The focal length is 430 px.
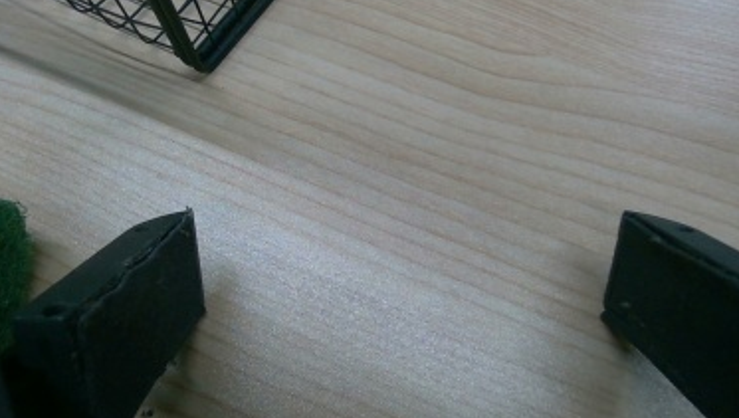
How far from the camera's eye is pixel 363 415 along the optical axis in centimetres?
8.9

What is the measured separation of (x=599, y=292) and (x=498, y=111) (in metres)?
0.054

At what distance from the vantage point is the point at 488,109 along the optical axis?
12.1 cm

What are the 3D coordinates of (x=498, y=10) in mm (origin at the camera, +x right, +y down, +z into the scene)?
(42, -64, 137)

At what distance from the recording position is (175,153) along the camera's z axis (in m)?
0.115

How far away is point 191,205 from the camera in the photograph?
10.9 cm

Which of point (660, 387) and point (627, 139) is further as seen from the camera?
point (627, 139)

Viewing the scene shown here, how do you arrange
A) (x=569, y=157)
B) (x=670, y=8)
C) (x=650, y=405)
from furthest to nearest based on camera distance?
(x=670, y=8) → (x=569, y=157) → (x=650, y=405)

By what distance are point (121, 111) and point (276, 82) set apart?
0.146 feet

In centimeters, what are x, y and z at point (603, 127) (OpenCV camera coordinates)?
(6.4, -2.2, 11.8)

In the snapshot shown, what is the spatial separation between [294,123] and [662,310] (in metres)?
0.093

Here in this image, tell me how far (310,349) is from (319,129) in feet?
0.189

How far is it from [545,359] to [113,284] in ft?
0.275

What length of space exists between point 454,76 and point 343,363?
0.279ft

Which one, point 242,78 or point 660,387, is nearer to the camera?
point 660,387

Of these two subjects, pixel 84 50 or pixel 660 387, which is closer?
pixel 660 387

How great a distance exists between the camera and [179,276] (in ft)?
0.251

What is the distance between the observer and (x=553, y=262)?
0.102 metres

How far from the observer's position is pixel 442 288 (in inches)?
3.93

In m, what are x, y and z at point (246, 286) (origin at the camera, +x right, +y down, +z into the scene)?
(-0.028, 0.018, 0.100)

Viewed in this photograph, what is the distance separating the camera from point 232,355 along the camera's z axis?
9.4cm

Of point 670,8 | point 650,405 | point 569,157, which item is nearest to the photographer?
point 650,405

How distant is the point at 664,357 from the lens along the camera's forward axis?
2.84 inches
